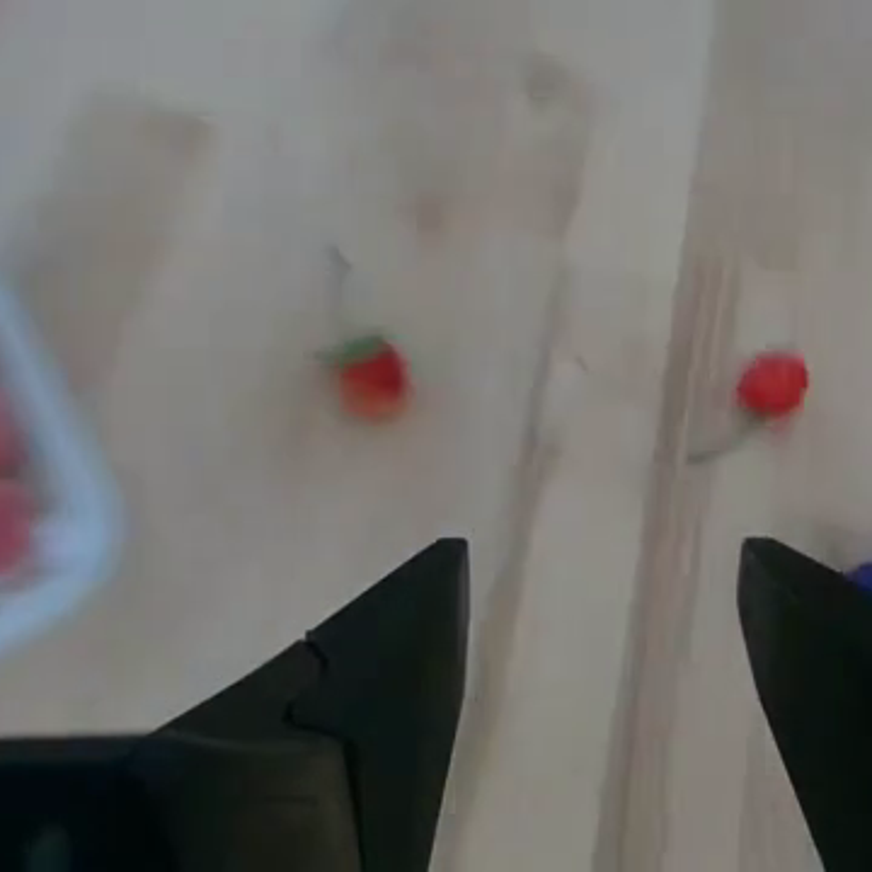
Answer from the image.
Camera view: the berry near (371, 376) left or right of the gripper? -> left
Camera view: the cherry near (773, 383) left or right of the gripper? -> right
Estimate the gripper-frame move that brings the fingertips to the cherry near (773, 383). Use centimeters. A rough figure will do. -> right 7; down 2; forward 18
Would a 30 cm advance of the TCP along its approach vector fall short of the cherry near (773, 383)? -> No.
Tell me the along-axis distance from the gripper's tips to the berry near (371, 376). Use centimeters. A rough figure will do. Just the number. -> 16
